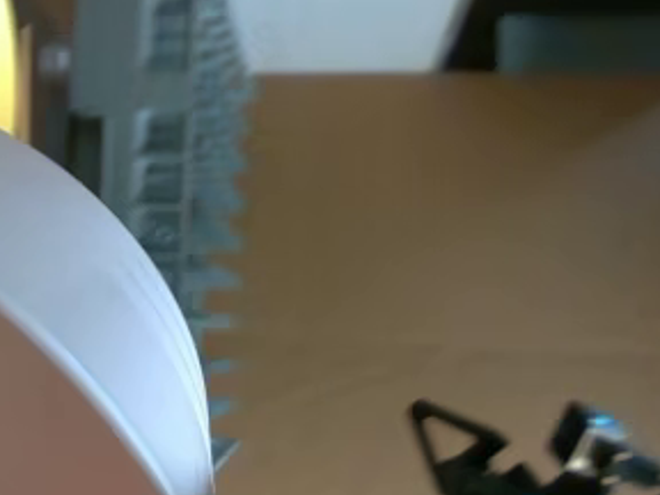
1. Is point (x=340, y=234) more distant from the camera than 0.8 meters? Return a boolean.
True
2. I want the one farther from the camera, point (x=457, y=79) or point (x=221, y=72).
Point (x=457, y=79).
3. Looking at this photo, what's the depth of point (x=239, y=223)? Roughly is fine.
1.14 meters.
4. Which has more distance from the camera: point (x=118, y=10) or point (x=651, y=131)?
Point (x=651, y=131).
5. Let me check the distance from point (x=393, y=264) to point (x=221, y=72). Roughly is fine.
0.39 meters.
